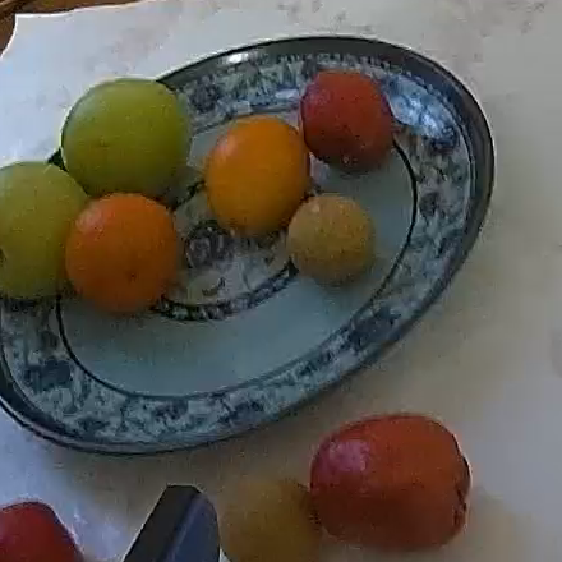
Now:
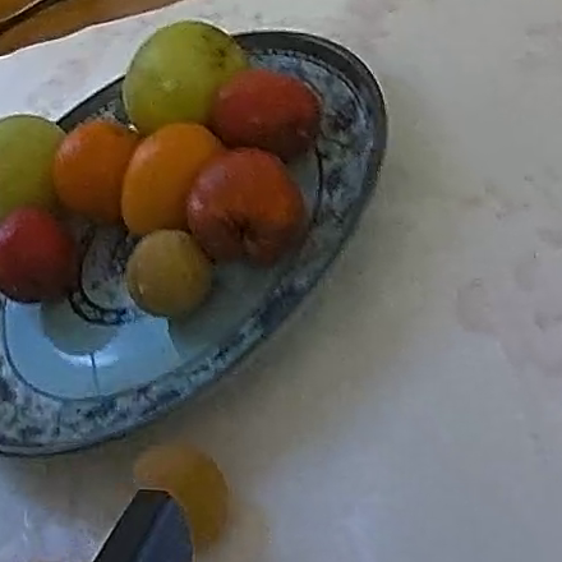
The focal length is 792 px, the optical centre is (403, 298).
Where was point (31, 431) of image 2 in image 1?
[93, 423]
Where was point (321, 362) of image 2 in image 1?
[409, 389]
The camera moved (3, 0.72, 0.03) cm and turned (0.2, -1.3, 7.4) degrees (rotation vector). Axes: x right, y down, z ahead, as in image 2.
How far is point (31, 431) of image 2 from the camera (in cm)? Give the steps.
Same point in image 1: (93, 423)
Lens distortion: too large to triangulate
Estimated depth ≈ 20.2 cm
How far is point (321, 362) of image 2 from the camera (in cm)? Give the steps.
Same point in image 1: (409, 389)
Lens distortion: small
Corrected for the turn = (409, 389) rotated by (-0.2, 1.3, -7.4) degrees = (439, 389)
Disparity in x = 439 - 321 = 118 px
Pixels from centre = 439 - 403 = 36 px
Depth = (focal length × move right - pixels from centre × move ahead) / disparity = (792 × 3 - 36 × 0.03) / 118 = (2376 - 1.08) / 118 = 2374.92 / 118 = 20.1 cm
